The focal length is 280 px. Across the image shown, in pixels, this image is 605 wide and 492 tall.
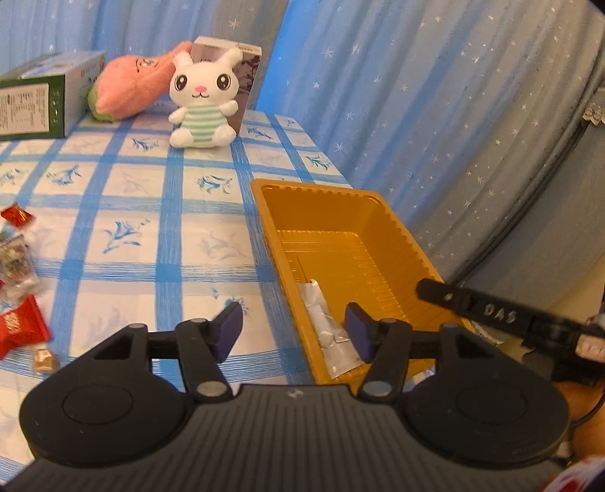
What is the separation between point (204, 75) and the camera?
1.304 feet

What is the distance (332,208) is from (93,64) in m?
0.595

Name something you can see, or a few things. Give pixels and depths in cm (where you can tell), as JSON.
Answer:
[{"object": "orange plastic tray", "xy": [303, 189], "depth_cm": 37.4}, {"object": "white plush rabbit", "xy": [202, 102], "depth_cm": 41.8}, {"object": "white snack packet", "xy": [325, 322], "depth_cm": 27.7}, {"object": "green box", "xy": [38, 98]}, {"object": "pink plush", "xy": [129, 85], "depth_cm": 40.5}]

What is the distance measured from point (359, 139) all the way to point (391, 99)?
0.163 m

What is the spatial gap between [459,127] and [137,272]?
3.266 feet

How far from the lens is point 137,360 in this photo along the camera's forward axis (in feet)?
0.222

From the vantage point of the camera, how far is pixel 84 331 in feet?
0.656

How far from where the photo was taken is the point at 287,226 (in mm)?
394

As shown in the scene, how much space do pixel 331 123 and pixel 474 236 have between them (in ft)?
2.663

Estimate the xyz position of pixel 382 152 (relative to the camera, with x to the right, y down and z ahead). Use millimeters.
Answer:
(270, -266, 813)

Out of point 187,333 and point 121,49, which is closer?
point 187,333

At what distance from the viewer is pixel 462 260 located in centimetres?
114.0

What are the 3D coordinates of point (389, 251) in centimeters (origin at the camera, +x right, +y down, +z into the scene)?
(13.7, 1.7, 39.5)

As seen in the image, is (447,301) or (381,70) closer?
(447,301)

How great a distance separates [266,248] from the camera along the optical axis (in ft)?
1.190

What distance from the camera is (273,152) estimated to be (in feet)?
1.820

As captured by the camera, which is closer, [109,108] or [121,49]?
[109,108]

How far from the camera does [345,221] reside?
1.412 ft
